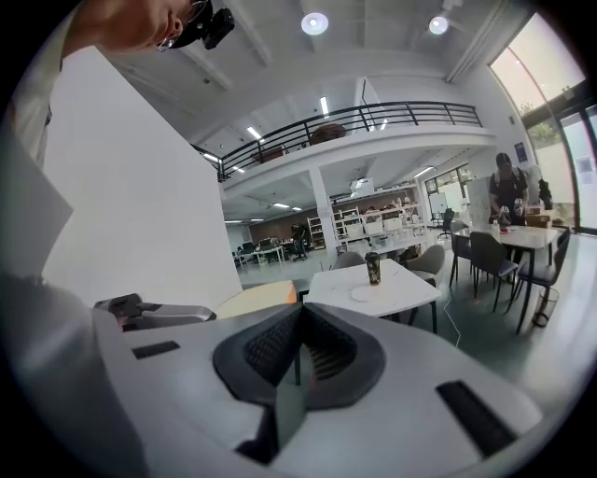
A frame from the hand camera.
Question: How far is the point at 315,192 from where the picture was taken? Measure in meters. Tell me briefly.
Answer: From the lens, the point at 315,192 is about 2.76 m away.

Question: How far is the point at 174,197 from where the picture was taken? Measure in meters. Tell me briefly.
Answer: From the lens, the point at 174,197 is about 0.75 m away.

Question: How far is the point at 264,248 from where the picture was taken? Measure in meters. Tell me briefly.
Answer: From the lens, the point at 264,248 is about 5.44 m away.

